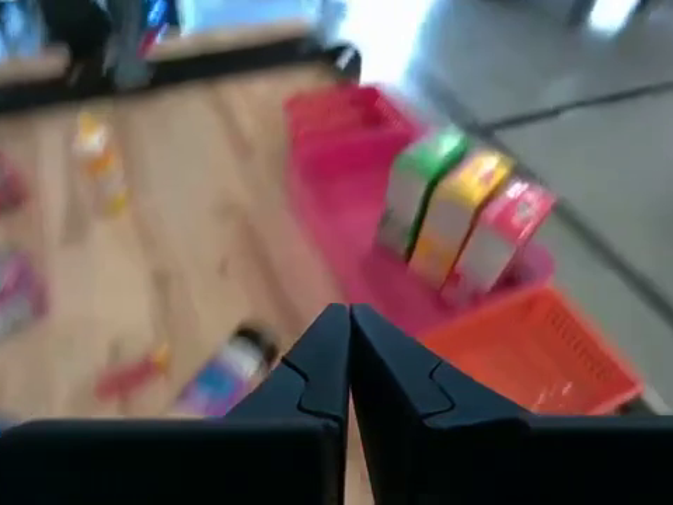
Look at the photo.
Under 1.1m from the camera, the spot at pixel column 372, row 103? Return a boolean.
True

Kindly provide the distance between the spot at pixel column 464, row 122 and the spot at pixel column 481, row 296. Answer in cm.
Approximately 199.7cm

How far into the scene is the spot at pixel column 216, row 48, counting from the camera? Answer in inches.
Approximately 29.8in

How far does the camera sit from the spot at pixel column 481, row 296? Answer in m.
Approximately 0.430m

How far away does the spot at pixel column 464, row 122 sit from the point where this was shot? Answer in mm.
Approximately 2246mm

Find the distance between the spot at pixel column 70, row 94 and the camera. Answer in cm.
Approximately 64.9cm

